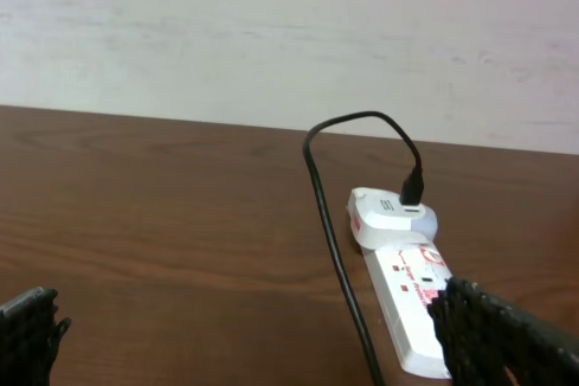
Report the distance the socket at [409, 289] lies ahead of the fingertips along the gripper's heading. about 167 mm
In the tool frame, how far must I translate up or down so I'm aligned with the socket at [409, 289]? 132 mm down
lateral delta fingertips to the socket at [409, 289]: 134 mm right
